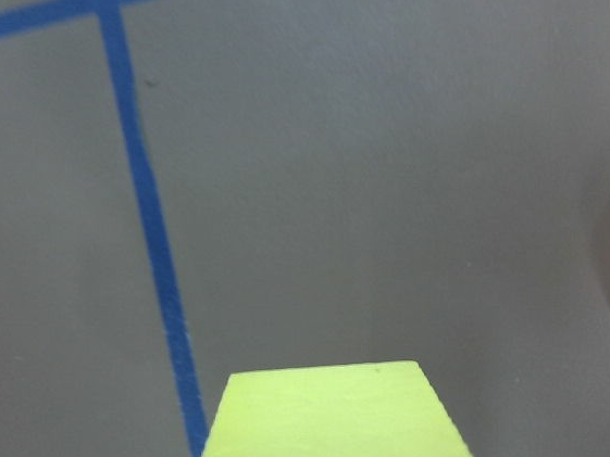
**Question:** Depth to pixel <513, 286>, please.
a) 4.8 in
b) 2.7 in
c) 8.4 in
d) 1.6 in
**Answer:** c

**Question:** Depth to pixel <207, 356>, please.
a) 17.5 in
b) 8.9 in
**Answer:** b

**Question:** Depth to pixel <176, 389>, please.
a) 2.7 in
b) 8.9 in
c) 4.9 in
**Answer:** b

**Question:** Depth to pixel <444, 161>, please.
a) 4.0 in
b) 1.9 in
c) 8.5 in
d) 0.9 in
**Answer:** c

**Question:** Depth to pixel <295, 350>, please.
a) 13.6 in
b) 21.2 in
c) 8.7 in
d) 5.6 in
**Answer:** c

